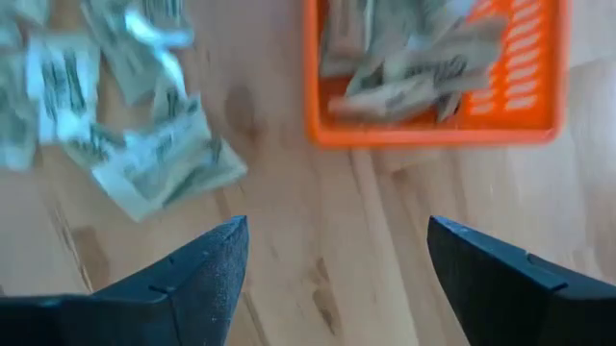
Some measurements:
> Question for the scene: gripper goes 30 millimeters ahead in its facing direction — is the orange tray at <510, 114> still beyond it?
Yep
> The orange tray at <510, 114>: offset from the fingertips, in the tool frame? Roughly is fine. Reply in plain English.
The fingertips will meet the orange tray at <510, 114> after a gripper-frame move of 9 centimeters to the right, 3 centimeters up and 6 centimeters forward.
